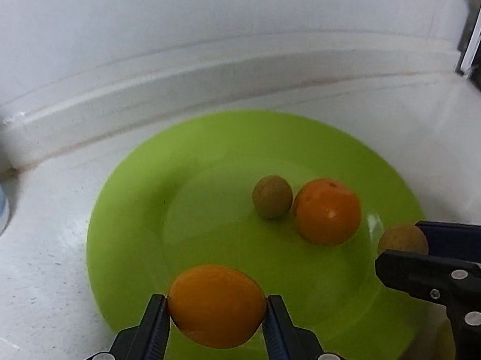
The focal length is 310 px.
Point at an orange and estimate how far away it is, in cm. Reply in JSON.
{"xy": [217, 304], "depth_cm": 10.3}
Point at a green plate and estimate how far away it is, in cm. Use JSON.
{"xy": [129, 246], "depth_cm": 17.7}
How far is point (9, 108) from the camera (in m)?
0.21
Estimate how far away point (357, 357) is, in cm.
13.5
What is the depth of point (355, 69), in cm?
32.5
